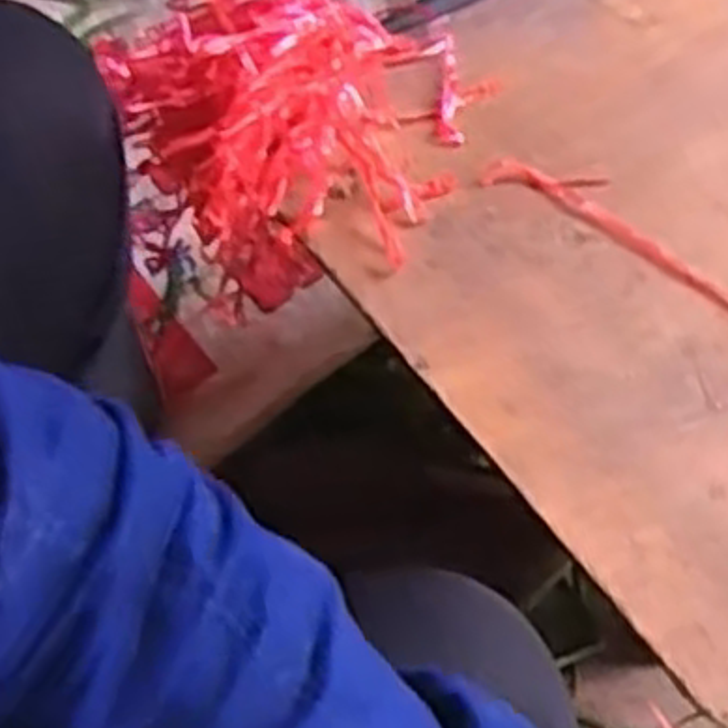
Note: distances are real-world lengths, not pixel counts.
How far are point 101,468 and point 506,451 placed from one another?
0.377 m

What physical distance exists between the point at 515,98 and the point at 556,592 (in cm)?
35.6

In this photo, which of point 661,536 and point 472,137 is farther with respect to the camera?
point 472,137

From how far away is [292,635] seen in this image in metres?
0.352

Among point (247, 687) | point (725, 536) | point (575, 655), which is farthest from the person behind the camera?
point (575, 655)

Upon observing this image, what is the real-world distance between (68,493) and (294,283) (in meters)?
0.730

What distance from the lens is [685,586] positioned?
0.651m

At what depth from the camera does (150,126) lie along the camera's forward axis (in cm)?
81.8

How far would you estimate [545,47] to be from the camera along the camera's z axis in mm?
815

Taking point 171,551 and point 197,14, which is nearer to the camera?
point 171,551

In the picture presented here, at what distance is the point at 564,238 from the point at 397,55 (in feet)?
0.580

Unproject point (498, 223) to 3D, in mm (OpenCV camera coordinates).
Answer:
(79, -83, 754)

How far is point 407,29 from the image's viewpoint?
33.36 inches

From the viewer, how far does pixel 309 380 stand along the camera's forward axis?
998mm

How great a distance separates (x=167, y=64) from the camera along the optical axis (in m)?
0.770

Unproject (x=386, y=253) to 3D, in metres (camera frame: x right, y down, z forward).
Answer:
(0.013, -0.065, 0.758)

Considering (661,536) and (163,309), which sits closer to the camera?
(661,536)

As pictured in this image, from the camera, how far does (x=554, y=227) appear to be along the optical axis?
75.2 cm

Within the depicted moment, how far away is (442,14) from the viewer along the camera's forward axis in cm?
85.6

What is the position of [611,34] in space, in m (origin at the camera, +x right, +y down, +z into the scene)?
(0.161, -0.214, 0.822)

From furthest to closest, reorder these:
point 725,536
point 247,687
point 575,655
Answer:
point 575,655 > point 725,536 > point 247,687

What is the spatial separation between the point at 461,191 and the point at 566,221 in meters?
0.067

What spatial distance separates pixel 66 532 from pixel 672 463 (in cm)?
42.2
